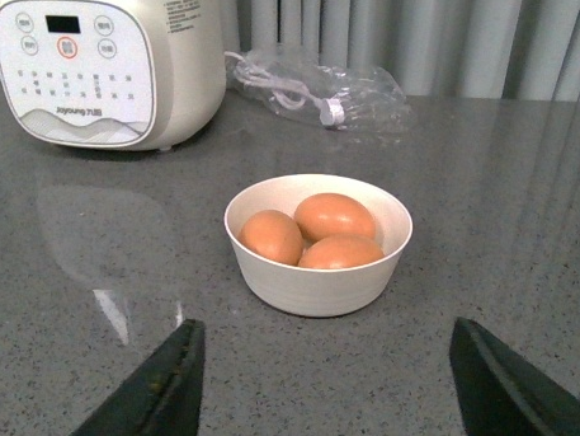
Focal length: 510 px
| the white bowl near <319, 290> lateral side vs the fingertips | Right. |
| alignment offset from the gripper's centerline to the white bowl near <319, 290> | Right 0.6 inches and down 4.3 inches. |
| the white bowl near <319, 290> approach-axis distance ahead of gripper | 6.0 inches. |
